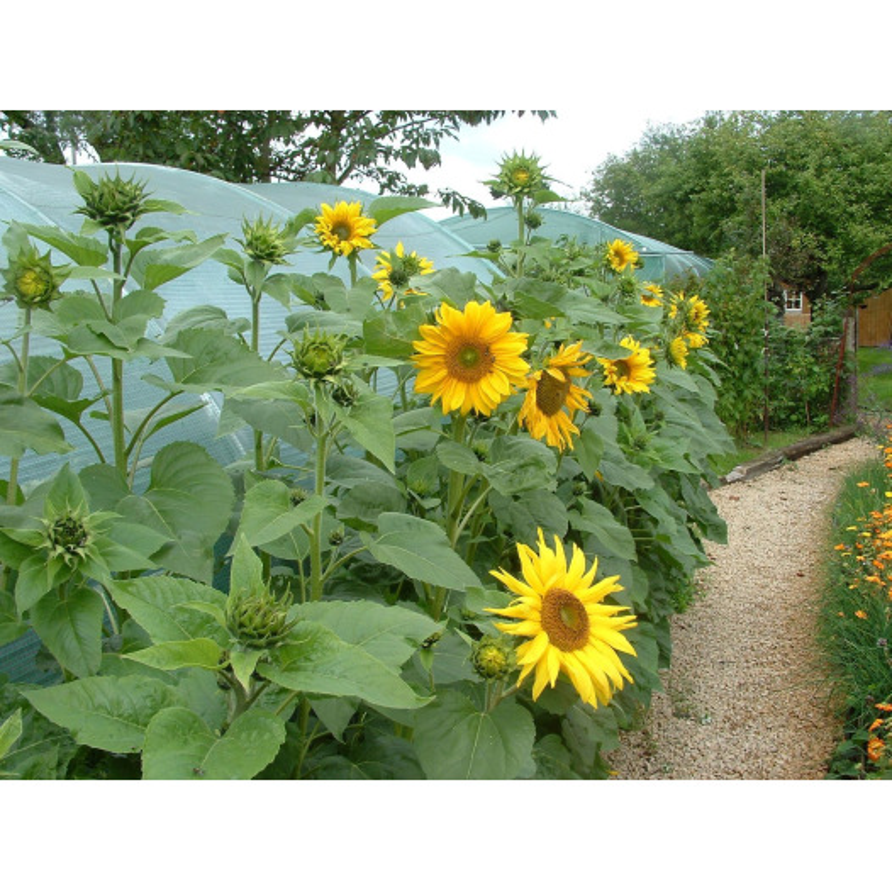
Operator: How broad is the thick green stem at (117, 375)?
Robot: I'd put it at 0.02 m.
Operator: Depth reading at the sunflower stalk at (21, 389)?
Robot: Looks like 2.63 m.
